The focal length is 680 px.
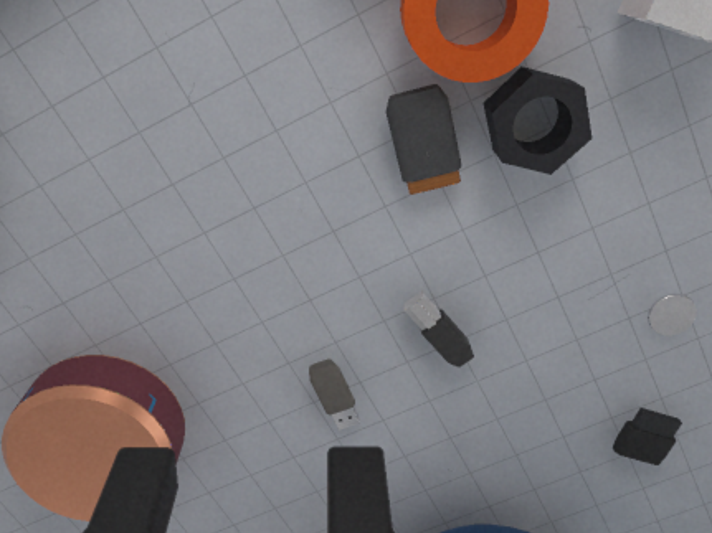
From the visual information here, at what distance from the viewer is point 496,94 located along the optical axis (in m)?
0.293

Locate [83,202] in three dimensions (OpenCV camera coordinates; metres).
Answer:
(-0.128, -0.030, 0.317)

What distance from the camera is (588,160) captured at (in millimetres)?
313

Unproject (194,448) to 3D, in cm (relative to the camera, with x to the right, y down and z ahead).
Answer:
(-8.9, 10.0, 38.0)

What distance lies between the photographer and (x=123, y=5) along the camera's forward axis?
280 mm

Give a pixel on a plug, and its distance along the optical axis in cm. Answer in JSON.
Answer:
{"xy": [423, 139], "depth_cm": 29.6}

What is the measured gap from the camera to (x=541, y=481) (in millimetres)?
393

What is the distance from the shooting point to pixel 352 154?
30.9 cm

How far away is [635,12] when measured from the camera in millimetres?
268

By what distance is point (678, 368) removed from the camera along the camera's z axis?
36.2cm

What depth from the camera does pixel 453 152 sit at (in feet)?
0.980

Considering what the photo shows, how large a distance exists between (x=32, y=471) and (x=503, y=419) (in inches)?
9.57

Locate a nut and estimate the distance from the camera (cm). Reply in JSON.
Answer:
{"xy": [557, 139], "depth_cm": 29.5}
